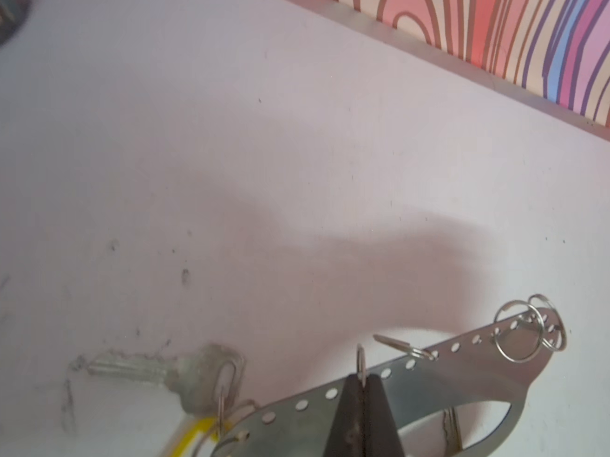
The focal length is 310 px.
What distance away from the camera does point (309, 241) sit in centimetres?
16.2

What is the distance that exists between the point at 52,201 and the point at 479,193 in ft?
0.739

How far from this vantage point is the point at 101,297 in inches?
5.45

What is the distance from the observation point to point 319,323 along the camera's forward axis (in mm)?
153

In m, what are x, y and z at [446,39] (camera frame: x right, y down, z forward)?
(0.119, -0.148, 0.238)

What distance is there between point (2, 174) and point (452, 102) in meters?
0.243

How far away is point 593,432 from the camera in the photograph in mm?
172

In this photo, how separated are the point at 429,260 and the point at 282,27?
0.523 feet

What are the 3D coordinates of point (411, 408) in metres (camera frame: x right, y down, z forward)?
(0.040, 0.062, 0.111)

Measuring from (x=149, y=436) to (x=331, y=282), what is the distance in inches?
3.51

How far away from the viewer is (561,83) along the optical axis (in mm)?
252

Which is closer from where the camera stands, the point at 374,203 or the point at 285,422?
the point at 285,422

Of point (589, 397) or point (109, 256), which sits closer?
point (109, 256)

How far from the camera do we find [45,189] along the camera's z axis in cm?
14.4

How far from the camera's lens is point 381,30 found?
9.02 inches

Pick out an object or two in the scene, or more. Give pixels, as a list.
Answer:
- keyring (404,346)

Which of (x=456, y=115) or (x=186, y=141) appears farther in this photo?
(x=456, y=115)

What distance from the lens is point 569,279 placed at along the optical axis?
0.651ft
